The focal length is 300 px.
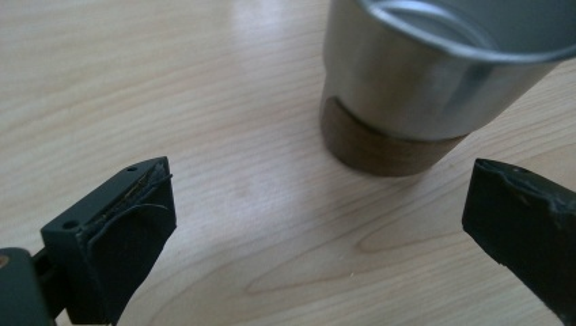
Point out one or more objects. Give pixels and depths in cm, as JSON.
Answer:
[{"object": "steel cup", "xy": [435, 75], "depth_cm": 7.4}]

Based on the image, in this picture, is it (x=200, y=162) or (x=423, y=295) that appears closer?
(x=423, y=295)

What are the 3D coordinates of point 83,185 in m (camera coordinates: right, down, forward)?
(-0.100, 0.011, 0.143)

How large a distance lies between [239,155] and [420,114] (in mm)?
89

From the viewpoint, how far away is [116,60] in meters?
0.176

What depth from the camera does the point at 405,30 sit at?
0.220 ft

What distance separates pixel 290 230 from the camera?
13.4 cm

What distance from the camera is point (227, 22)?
189mm

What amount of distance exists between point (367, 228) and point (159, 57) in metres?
0.153

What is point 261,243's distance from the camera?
13.2cm

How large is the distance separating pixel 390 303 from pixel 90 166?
15.5 cm

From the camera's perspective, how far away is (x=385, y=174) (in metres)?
0.139

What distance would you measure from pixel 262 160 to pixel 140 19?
0.132 m

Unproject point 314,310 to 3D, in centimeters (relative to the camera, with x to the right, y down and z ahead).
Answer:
(1.1, 6.0, 12.1)

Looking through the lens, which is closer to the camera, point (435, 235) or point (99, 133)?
point (435, 235)

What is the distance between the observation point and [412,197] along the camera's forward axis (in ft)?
0.461

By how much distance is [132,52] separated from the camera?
0.587ft

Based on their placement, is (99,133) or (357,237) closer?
(357,237)
